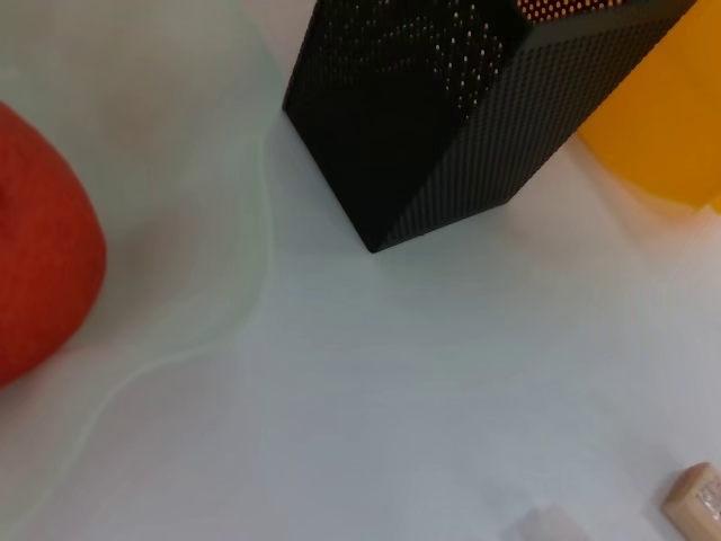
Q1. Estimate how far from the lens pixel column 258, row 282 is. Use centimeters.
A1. 23.0 centimeters.

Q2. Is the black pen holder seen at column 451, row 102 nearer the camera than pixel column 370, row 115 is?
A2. Yes

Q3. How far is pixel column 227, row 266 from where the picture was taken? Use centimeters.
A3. Roughly 22.9 centimeters from the viewpoint.

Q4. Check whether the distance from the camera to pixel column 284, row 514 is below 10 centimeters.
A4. No

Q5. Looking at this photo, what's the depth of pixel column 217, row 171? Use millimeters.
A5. Roughly 238 millimeters from the viewpoint.

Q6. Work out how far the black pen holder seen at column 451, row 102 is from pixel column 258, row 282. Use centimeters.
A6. I get 8.7 centimeters.

